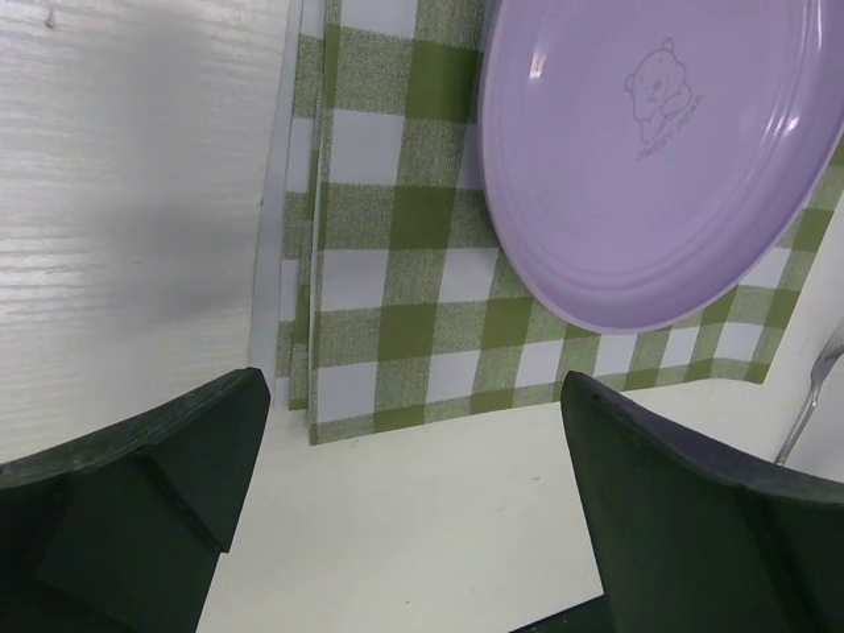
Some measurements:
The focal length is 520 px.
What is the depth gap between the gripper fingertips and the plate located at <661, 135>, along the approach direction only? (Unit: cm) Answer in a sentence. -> For the fingertips to be even with the plate located at <661, 135>, the arm must advance 12.5 cm.
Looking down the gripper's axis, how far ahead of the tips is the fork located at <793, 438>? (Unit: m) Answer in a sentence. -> Measured along the approach axis, the fingertips are short of the fork located at <793, 438> by 0.117 m.
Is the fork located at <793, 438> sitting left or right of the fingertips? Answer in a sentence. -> In the photo, the fork located at <793, 438> is found to the right of the gripper.
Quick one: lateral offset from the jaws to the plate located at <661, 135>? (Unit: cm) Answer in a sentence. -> The lateral move that lines the hand up with the plate located at <661, 135> is 10.6 cm to the right.
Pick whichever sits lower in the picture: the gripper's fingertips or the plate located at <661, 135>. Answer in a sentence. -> In the picture, the gripper's fingertips appear lower than the plate located at <661, 135>.
